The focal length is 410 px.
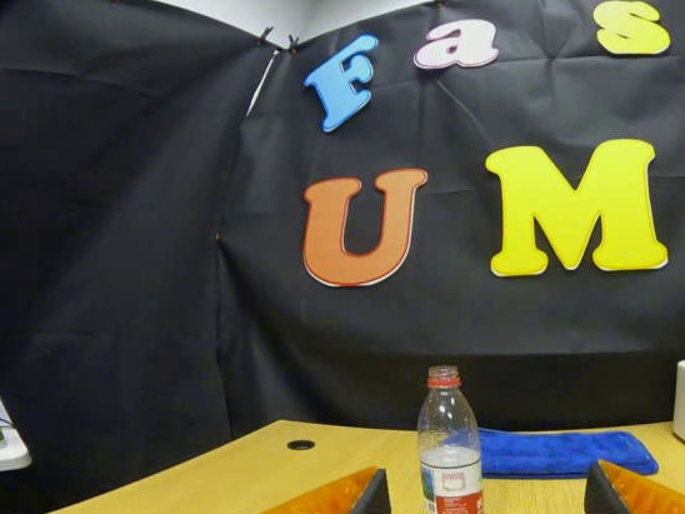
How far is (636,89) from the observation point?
0.623m

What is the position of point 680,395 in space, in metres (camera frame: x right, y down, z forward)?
(0.505, 0.239, 0.413)

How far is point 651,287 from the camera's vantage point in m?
0.525

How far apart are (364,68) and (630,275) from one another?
0.932 metres

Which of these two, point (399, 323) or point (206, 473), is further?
point (399, 323)

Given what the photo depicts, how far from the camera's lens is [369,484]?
0.121 m

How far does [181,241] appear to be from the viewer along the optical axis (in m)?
0.963

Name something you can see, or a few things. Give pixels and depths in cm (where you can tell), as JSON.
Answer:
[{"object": "folded blue towel", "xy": [554, 453], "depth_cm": 43.7}, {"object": "water bottle", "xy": [451, 459]}]

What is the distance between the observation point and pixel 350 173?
93.4 centimetres

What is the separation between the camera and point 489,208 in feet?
2.381

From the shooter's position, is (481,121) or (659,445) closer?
(659,445)

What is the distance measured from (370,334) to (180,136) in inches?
31.51

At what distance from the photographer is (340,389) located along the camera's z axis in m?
0.801

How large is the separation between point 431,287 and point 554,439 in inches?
15.09

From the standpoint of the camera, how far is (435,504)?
28.6 centimetres

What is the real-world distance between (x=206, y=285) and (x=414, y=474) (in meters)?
0.711

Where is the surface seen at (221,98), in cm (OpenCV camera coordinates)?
(-41.6, -54.6, 111.8)

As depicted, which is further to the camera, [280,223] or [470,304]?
[280,223]
